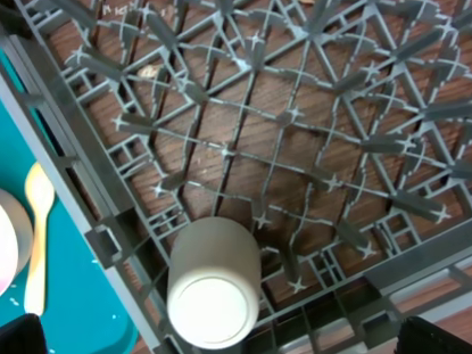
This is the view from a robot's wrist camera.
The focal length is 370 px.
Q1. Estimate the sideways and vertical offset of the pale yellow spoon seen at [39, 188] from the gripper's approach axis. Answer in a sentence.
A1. The sideways and vertical offset from the gripper's axis to the pale yellow spoon seen at [39, 188] is 6.7 inches left and 2.5 inches down.

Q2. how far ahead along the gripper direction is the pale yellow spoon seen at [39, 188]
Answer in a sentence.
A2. The forward offset of the pale yellow spoon seen at [39, 188] from the gripper's fingertips along the gripper's pointing direction is 9.7 inches.

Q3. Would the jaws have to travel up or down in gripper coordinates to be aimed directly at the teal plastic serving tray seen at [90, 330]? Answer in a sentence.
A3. To aim directly at the teal plastic serving tray seen at [90, 330], the end effector must shift, in its own frame, down.

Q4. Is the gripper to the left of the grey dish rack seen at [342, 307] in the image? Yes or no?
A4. Yes

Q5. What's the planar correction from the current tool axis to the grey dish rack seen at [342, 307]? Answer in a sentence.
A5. To line the gripper up with the grey dish rack seen at [342, 307] in its own frame, it should move 3.9 inches right and 5.2 inches down.

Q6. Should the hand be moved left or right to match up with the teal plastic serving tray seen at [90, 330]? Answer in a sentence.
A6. The lateral correction needed for the teal plastic serving tray seen at [90, 330] is to the left.

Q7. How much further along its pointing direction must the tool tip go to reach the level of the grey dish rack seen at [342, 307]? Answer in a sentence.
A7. Moving straight along its axis, the tool tip reaches the level of the grey dish rack seen at [342, 307] after 6.4 inches.

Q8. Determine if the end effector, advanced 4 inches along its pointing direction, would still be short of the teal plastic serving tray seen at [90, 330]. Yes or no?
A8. Yes

